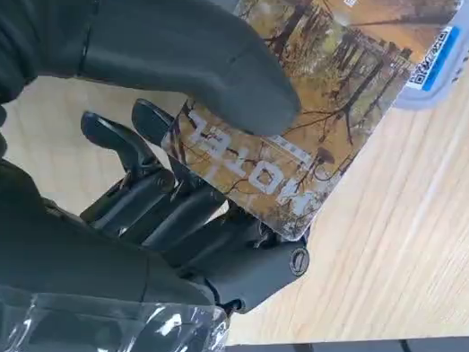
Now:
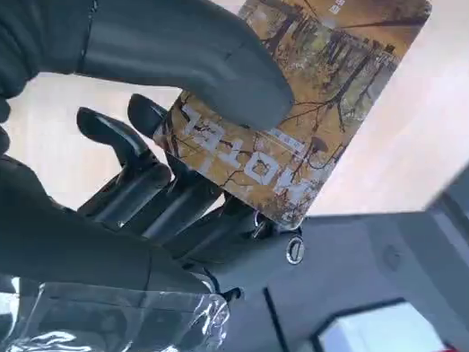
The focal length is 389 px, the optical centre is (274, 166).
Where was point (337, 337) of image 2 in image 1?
out of view
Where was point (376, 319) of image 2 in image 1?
out of view
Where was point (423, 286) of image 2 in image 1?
out of view
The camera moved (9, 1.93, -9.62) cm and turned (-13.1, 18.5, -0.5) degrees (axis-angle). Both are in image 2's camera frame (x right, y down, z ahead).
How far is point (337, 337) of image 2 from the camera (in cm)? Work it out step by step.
Match in image 1: out of view, so can't triangulate
Depth by eye ≈ 331.3 cm
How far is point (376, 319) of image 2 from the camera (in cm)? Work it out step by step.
Match in image 1: out of view, so can't triangulate
Depth by eye ≈ 342.5 cm
